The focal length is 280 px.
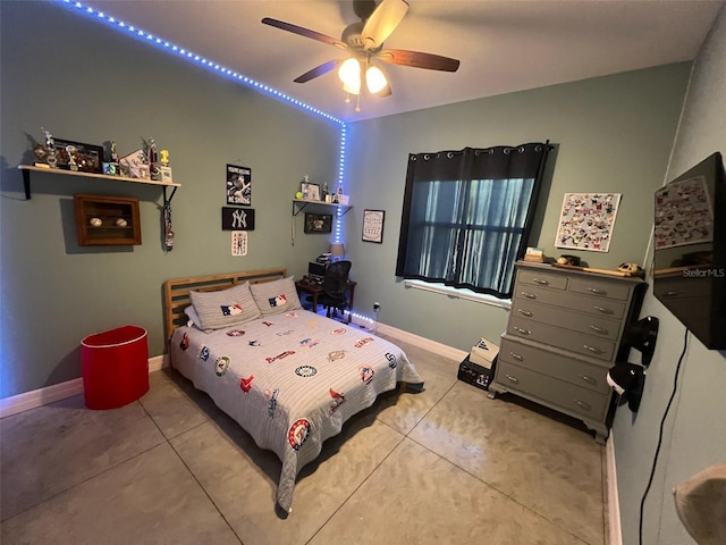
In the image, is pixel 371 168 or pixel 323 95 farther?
pixel 371 168

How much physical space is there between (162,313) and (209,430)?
1.21 m

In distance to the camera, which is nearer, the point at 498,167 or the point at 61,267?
the point at 61,267

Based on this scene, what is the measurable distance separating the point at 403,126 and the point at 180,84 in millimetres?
2208

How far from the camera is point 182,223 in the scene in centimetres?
254

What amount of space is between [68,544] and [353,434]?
1.43 m

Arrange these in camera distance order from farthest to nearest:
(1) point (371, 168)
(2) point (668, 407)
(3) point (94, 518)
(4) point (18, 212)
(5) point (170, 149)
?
1. (1) point (371, 168)
2. (5) point (170, 149)
3. (4) point (18, 212)
4. (3) point (94, 518)
5. (2) point (668, 407)

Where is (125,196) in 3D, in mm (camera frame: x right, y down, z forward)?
(-1845, -586, 2178)

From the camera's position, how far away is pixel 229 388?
187cm

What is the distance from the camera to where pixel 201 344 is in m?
2.18

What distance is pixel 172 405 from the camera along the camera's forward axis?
2111mm

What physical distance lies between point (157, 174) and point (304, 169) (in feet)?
5.29

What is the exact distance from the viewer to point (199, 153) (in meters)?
2.54

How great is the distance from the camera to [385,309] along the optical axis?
3.69m

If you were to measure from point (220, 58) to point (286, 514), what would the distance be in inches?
130

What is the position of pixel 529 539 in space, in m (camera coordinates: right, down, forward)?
(0.83, 1.33, 1.39)

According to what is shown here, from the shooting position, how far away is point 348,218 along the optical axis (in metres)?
3.95

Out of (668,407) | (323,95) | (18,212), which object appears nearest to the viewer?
(668,407)

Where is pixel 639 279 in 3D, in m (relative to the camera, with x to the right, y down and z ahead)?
(1.87, 0.05, 1.89)

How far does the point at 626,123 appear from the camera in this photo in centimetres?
215

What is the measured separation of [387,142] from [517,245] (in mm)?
1946

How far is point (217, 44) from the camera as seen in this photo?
7.16ft
